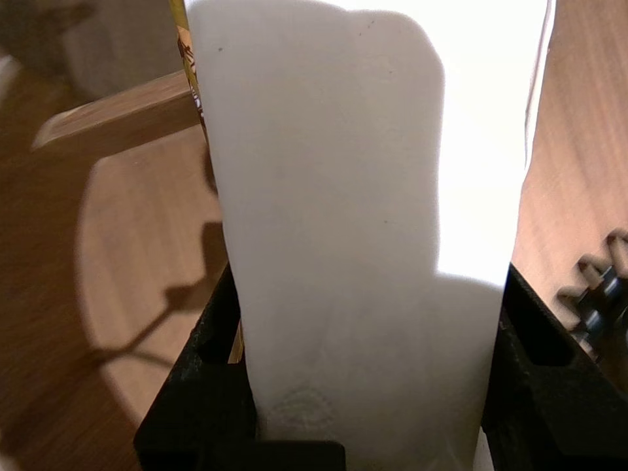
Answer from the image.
Tell me how far into the scene point <107, 432> sits, measured from the camera. (Unit: cm)
=> Around 27.7 centimetres
depth of point <103, 110>
(Unit: cm)
=> Around 24.6 centimetres
More than 60 centimetres between the camera and point <79, 298>? (Y/N)
=> N
